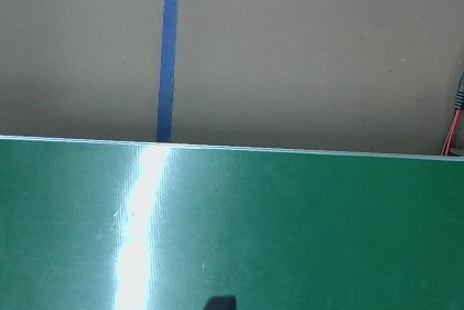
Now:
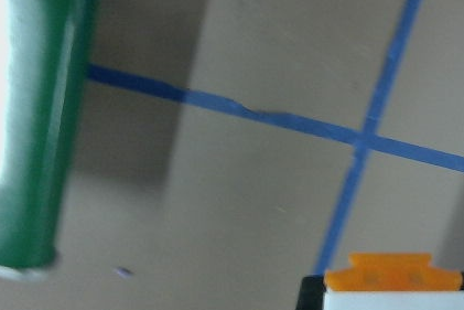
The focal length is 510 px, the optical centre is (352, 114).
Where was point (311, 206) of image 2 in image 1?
out of view
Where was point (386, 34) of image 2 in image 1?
out of view
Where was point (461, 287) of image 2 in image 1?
on the gripper
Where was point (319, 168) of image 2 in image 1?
out of view
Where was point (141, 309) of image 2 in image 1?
out of view
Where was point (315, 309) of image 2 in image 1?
on the gripper
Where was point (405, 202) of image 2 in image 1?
out of view
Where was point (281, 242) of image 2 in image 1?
out of view
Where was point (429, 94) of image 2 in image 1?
out of view
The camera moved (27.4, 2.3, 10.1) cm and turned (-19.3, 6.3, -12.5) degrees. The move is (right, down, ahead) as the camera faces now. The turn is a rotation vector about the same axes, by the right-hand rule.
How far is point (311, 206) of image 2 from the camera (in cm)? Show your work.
Match in image 1: out of view, so can't triangulate
Depth by eye: about 33.0 cm
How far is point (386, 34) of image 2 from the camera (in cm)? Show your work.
Match in image 1: out of view, so can't triangulate
Depth by eye: about 29.8 cm
